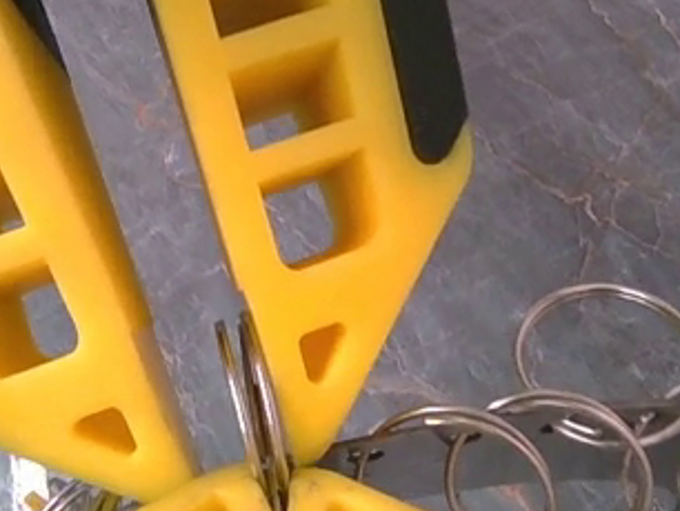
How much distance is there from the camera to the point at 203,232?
0.324 meters

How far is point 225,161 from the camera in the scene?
0.083m

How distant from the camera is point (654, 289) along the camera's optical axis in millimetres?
299

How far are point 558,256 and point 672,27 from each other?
12.3 centimetres

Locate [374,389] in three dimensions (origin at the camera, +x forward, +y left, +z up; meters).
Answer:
(0.287, -0.011, -0.043)

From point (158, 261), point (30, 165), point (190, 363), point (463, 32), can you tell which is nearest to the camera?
point (30, 165)

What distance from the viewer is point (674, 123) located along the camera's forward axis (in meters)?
0.333

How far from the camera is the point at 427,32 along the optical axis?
0.085m

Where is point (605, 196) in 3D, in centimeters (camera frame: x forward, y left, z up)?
(31.9, -9.6, 2.2)

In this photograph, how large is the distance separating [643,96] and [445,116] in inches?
11.00

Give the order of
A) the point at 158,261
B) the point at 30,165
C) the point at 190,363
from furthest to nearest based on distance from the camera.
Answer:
the point at 158,261
the point at 190,363
the point at 30,165

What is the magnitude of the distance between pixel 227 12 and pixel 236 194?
21 millimetres

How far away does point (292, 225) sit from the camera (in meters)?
0.320

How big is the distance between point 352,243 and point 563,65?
285mm

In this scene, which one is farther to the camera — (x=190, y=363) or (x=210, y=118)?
(x=190, y=363)

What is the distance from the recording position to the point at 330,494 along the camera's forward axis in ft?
0.280

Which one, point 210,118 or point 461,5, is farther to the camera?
point 461,5

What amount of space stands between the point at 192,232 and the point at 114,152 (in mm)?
55

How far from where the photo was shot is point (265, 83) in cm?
8.6

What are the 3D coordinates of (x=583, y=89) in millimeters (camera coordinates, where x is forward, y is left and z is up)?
(346, -96, 66)

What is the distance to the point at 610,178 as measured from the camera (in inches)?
12.70

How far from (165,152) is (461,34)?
134 mm

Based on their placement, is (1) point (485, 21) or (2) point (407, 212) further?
(1) point (485, 21)
